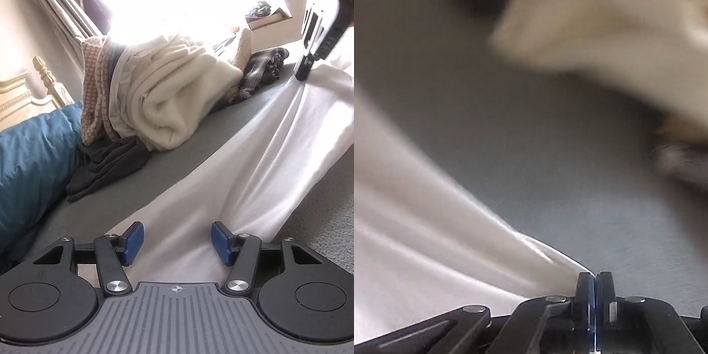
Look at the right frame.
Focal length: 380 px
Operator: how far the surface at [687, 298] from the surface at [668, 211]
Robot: 5.7cm
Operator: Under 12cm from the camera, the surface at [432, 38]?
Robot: Nope
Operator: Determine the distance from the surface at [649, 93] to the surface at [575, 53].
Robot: 6.0cm
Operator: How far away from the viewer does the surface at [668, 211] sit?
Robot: 21.7cm
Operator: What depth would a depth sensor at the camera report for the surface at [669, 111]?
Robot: 25.2cm
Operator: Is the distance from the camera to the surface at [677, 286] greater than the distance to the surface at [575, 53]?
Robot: Nope
